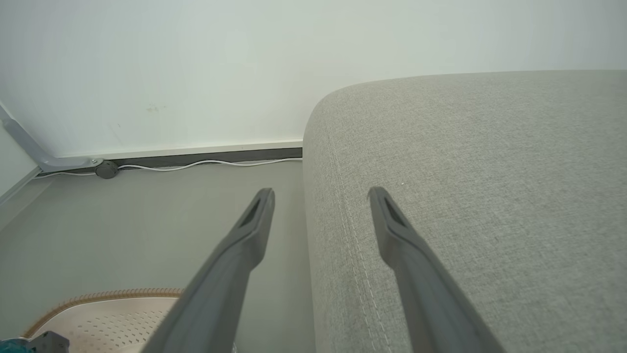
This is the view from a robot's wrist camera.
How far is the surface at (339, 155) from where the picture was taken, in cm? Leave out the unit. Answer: 26.0
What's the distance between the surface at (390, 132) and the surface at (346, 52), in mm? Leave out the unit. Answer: 429
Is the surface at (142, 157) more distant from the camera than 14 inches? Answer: yes
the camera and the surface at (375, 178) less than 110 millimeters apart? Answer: no
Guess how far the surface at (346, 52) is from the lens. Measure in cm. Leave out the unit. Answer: 59.7
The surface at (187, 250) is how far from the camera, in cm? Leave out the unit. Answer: 54.7
